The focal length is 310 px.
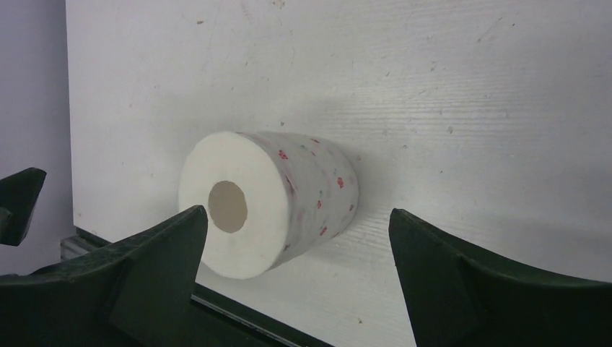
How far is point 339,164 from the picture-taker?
274mm

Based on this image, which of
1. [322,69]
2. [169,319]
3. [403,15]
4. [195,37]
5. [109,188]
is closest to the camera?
[169,319]

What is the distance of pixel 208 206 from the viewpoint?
0.24 m

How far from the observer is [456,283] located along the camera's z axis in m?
0.08

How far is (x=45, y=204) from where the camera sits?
2.093ft

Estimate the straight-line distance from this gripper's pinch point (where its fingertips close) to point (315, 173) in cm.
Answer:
8.6

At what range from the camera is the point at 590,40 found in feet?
0.65

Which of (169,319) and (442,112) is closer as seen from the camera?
(169,319)

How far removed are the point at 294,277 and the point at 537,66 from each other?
282 mm

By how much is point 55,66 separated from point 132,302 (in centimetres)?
75.3

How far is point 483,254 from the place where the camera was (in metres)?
0.09

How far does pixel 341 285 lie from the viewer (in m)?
0.31

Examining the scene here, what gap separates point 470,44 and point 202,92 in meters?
0.30

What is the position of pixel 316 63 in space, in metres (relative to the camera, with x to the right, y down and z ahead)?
(0.013, -0.107, 0.307)

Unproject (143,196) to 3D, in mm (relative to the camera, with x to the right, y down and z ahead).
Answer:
(-253, 38, 493)

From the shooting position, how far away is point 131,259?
0.08 meters

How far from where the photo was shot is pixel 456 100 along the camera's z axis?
242mm

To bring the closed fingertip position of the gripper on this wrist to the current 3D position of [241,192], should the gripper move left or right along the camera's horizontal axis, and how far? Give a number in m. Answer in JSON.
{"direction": "left", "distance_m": 0.040}

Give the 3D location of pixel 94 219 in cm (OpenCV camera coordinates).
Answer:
(-40.0, 8.9, 59.3)

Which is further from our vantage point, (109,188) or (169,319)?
(109,188)

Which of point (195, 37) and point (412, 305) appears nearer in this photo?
point (412, 305)

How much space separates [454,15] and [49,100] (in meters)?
0.74

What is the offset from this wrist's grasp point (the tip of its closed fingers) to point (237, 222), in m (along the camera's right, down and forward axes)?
(-0.044, 0.017, 0.074)

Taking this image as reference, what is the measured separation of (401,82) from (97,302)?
0.839ft

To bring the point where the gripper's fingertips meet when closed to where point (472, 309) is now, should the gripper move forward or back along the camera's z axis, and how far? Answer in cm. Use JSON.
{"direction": "back", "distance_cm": 7.3}

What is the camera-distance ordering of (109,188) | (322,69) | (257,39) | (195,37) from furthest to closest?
(109,188) > (195,37) > (257,39) > (322,69)

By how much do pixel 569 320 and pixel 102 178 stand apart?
2.157ft
